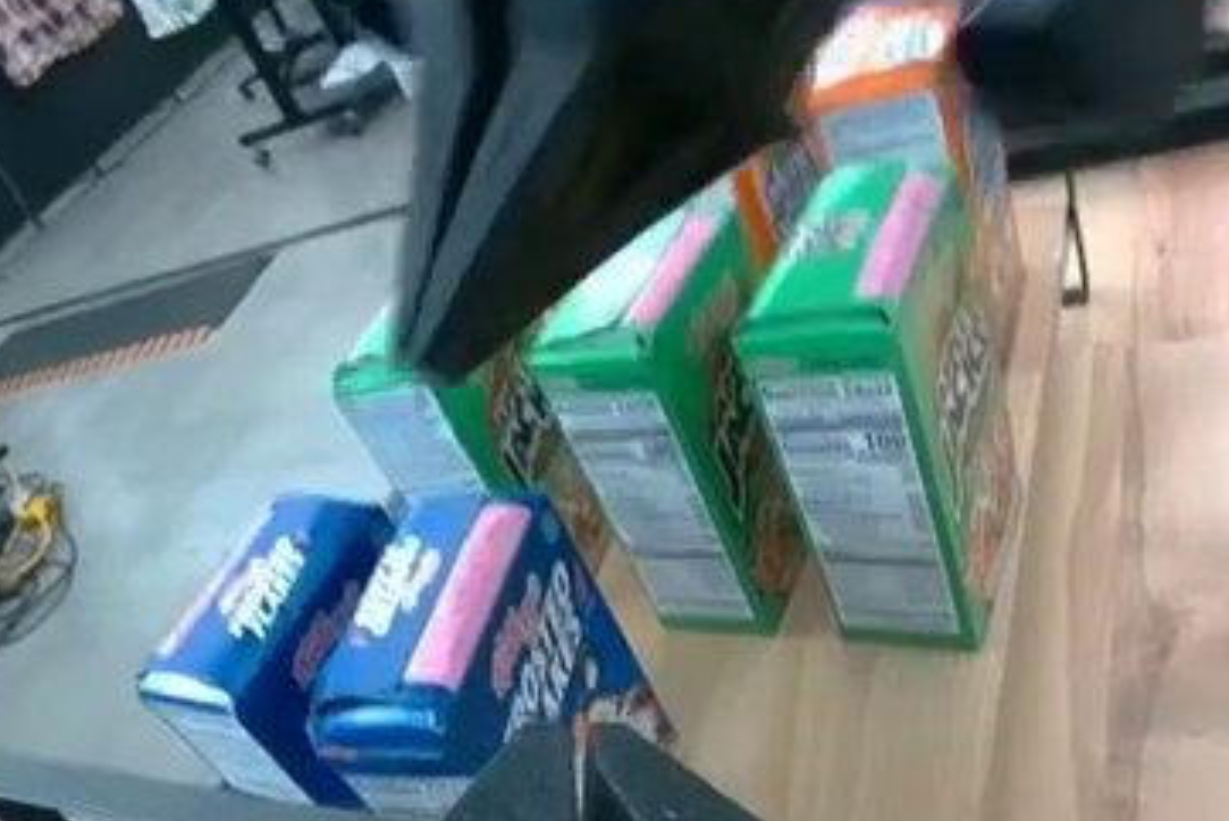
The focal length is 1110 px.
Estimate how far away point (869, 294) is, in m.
0.264
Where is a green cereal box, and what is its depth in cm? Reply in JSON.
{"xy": [863, 332], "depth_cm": 26.3}
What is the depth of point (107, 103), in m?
5.599
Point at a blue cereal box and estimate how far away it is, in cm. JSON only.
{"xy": [485, 652], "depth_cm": 24.4}
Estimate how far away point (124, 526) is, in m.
2.806
